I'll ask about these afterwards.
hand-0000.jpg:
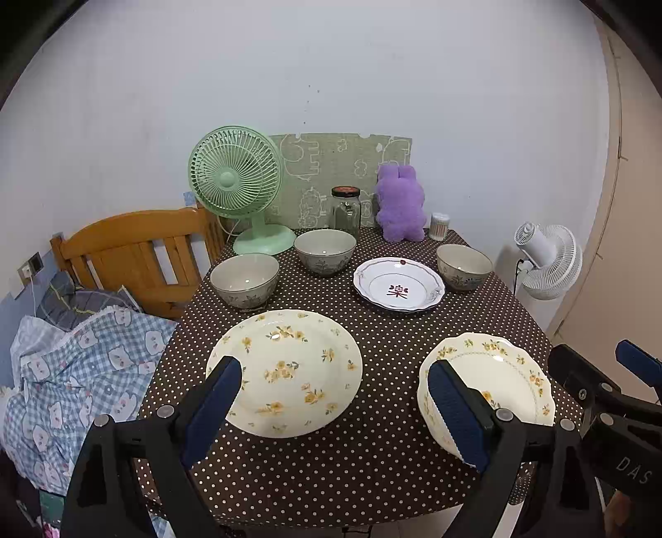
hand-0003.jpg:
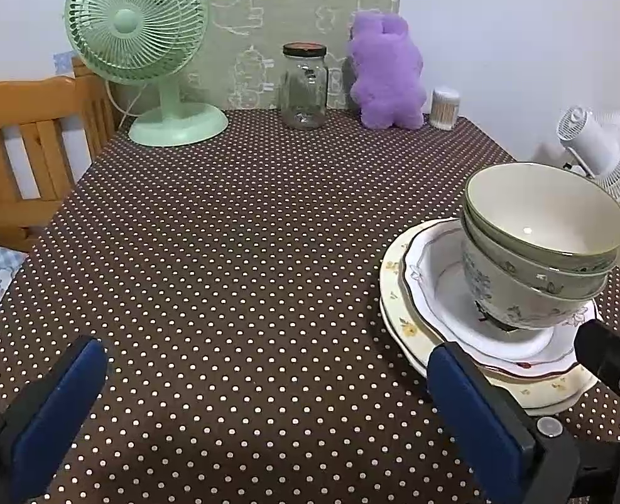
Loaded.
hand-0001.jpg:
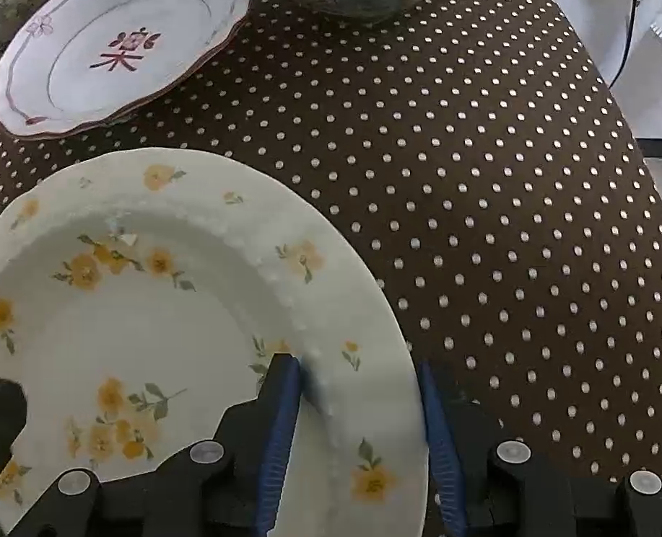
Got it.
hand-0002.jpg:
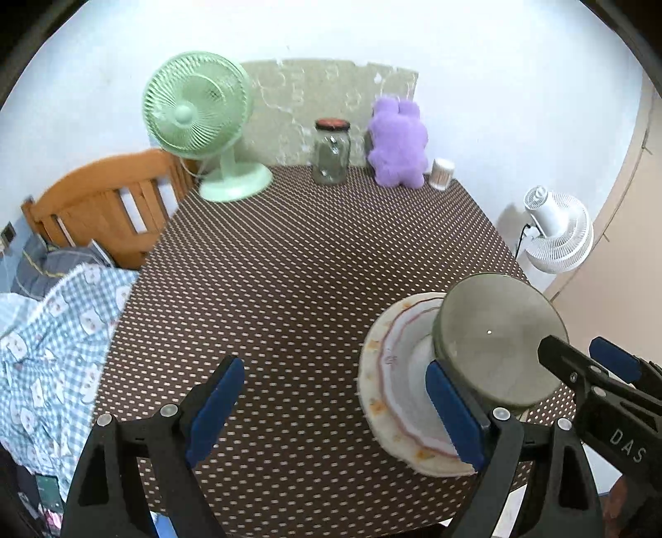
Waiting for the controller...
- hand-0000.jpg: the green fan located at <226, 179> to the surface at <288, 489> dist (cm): 50.2
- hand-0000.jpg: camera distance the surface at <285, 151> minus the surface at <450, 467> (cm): 38.5
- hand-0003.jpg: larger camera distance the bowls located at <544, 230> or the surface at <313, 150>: surface at <313, 150>
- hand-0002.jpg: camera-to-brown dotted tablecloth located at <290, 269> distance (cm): 35.0
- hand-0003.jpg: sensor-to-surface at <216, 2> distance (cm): 55.2
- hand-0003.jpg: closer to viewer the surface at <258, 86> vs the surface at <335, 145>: surface at <335, 145>
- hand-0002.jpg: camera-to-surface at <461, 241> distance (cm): 42.3
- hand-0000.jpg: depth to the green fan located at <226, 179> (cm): 43.3
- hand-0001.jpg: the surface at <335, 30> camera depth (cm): 23.8
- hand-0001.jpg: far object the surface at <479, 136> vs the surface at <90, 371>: surface at <479, 136>
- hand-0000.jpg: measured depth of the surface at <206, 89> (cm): 46.0
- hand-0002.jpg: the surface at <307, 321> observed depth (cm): 29.9
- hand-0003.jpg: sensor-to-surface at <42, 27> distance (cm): 50.3
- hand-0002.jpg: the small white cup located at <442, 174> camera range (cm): 51.1
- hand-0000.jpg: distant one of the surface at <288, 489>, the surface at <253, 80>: surface at <253, 80>
